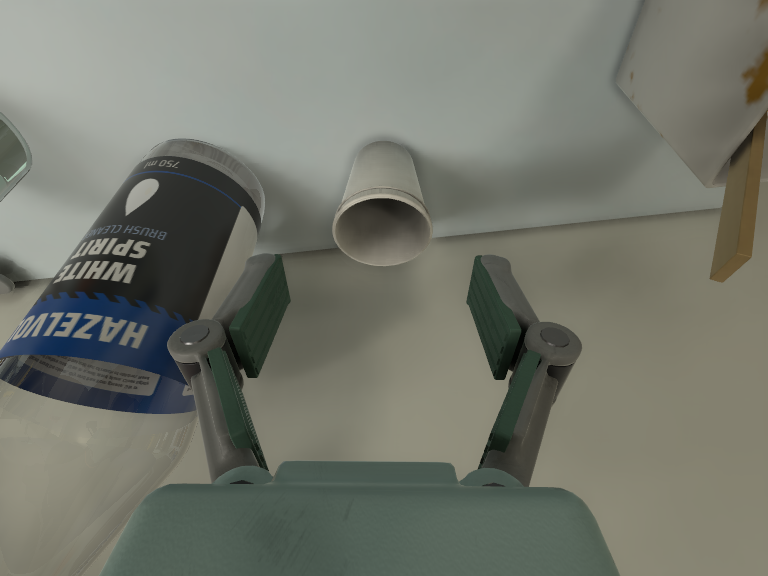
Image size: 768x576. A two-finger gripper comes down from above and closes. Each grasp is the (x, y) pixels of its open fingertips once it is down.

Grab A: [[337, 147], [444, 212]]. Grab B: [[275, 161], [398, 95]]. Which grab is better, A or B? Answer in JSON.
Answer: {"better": "A", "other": "misses"}

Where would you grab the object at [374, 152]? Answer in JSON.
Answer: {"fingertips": [[319, 196], [447, 198]]}

